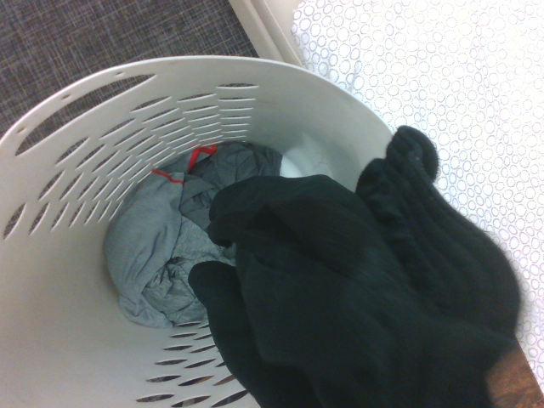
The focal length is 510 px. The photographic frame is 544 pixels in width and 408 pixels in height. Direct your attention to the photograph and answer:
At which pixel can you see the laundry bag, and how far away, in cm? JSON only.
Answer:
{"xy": [76, 170], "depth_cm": 62.3}

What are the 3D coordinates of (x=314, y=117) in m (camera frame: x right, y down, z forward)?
(0.052, -0.103, 0.655)

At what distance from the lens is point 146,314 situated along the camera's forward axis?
36.33 inches

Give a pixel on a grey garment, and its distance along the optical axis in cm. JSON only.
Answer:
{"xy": [161, 247], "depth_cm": 92.0}

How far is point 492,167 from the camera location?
26.86 inches

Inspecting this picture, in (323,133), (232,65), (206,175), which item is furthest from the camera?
(206,175)

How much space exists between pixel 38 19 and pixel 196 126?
534 millimetres

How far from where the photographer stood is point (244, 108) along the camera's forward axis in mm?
701

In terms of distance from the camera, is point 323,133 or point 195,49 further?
point 195,49

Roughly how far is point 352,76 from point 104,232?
0.53 meters

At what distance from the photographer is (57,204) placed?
0.65 meters

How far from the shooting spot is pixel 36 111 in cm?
43.0

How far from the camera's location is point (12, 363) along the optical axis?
1.902 feet

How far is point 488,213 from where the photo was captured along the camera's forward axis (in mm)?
682

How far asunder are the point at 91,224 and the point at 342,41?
489 mm

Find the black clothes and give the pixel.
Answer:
[357,288]

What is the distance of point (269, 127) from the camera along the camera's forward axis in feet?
2.70

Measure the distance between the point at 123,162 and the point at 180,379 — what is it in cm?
31.9

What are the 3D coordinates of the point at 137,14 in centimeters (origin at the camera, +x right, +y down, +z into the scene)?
(-28.0, -38.1, 107.0)

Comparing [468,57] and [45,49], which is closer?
[468,57]
